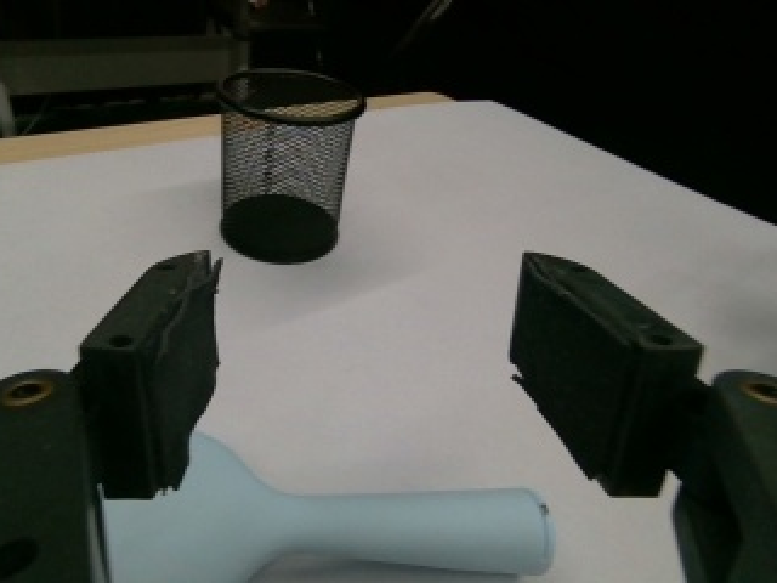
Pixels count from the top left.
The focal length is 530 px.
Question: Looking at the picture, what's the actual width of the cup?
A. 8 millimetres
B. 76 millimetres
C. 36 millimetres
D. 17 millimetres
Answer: B. 76 millimetres

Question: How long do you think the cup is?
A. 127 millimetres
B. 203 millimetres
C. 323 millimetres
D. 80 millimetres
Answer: A. 127 millimetres

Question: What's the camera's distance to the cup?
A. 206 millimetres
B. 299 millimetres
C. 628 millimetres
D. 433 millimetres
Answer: B. 299 millimetres

